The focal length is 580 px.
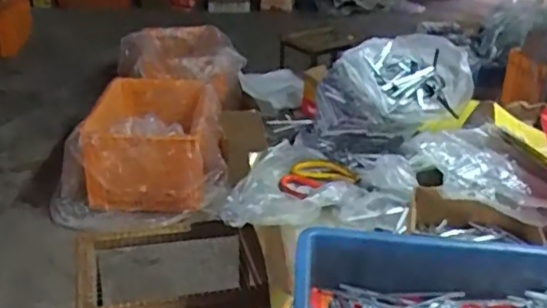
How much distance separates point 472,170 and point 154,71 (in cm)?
194.3

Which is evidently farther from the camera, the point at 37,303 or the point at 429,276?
the point at 37,303

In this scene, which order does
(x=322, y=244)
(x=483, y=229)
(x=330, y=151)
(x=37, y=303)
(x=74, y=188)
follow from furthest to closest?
(x=74, y=188) > (x=37, y=303) > (x=330, y=151) > (x=483, y=229) > (x=322, y=244)

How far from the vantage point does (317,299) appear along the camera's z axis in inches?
25.06

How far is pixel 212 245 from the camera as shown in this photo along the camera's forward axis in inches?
60.99

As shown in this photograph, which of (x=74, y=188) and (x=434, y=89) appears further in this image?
(x=74, y=188)

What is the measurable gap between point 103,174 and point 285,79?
1125mm

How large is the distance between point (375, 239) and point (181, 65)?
183.4 centimetres

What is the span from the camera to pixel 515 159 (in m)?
0.79

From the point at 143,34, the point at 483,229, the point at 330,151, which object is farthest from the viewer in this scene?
the point at 143,34

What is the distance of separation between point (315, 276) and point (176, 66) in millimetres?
1884

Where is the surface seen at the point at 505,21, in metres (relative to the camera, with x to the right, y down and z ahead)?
(0.844, -0.481, 2.096)

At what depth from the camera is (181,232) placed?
1.17 metres

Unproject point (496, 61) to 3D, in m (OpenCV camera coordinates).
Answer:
(0.749, -0.311, 1.930)

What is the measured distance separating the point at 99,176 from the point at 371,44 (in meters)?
1.04

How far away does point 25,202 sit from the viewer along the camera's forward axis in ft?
6.11

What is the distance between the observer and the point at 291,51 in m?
2.82

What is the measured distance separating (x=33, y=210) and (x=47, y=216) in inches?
2.44

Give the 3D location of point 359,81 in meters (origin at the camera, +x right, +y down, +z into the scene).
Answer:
(0.132, -0.112, 0.888)

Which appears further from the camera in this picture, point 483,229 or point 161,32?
point 161,32

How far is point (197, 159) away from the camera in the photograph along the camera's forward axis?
68.86 inches

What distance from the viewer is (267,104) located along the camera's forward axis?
216.0 cm

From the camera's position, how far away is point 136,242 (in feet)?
3.78
